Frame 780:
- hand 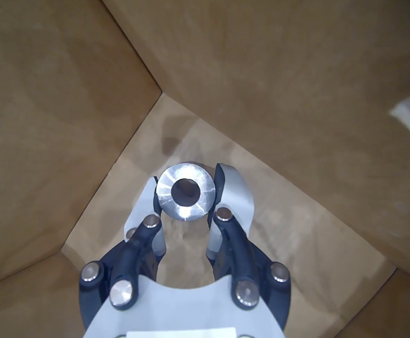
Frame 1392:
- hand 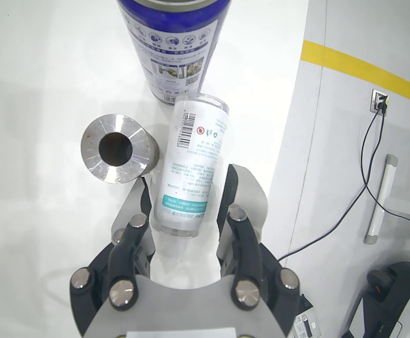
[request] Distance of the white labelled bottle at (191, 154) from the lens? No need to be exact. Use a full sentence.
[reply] The camera is separated from the white labelled bottle at (191, 154) by 4 inches.
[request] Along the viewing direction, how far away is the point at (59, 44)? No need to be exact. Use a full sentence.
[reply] From the viewpoint of this photo, the point at (59, 44) is 5 inches away.
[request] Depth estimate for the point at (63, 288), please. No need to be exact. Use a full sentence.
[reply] Along the camera's viewing axis, the point at (63, 288) is 6 inches out.
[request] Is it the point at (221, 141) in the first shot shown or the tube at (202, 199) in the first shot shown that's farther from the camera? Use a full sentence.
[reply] Ranking the point at (221, 141) in the first shot shown and the tube at (202, 199) in the first shot shown by depth, the farther comes out as the point at (221, 141) in the first shot shown.
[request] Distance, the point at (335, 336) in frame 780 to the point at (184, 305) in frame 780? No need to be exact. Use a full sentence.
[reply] The segment joining the point at (335, 336) in frame 780 and the point at (184, 305) in frame 780 has a length of 9 inches.
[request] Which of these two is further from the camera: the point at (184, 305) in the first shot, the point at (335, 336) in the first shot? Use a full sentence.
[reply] Between the point at (184, 305) in the first shot and the point at (335, 336) in the first shot, the more distant from the lens is the point at (335, 336) in the first shot.
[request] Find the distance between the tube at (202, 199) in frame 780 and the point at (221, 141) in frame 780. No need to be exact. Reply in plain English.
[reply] Straight-line distance, the tube at (202, 199) in frame 780 to the point at (221, 141) in frame 780: 3 inches.
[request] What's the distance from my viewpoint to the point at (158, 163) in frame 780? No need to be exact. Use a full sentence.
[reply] The point at (158, 163) in frame 780 sits 7 inches from the camera.
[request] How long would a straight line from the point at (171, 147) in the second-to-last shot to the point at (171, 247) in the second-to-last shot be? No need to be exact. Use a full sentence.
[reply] Between the point at (171, 147) in the second-to-last shot and the point at (171, 247) in the second-to-last shot, the distance is 4 inches.
